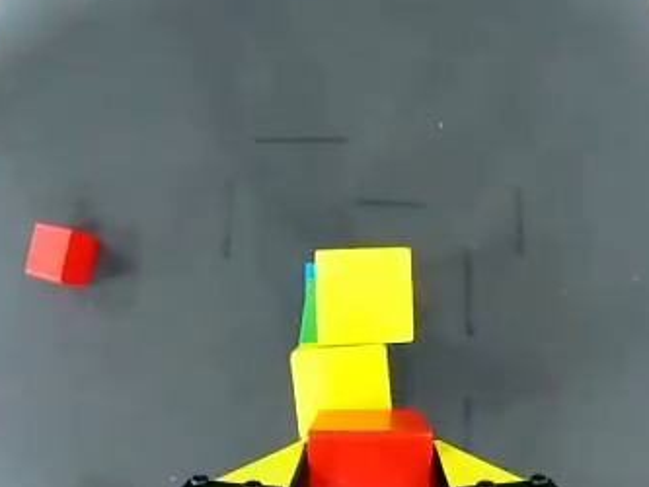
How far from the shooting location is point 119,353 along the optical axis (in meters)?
0.212

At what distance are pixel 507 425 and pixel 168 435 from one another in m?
0.191

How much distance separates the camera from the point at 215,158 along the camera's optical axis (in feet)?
0.748

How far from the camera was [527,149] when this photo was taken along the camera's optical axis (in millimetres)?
221

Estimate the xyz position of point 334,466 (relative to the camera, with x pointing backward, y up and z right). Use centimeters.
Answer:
(-9.2, -5.5, 0.1)

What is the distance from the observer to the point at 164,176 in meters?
0.228

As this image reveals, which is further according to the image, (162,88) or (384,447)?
(162,88)

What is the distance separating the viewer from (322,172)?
0.734 feet

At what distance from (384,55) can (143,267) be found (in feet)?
0.618

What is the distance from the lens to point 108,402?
0.681 feet

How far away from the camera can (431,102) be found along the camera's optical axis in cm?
22.8

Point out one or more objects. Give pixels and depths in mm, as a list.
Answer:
- yellow cubes [363, 295]: 125 mm
- loose red cube [63, 252]: 193 mm

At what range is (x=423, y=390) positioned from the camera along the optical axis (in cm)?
20.1

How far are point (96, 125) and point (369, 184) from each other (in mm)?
185

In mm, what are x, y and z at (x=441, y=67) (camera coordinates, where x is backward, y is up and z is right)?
(-232, 111, 68)

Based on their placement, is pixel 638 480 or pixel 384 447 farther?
pixel 638 480

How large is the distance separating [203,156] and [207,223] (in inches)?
1.57
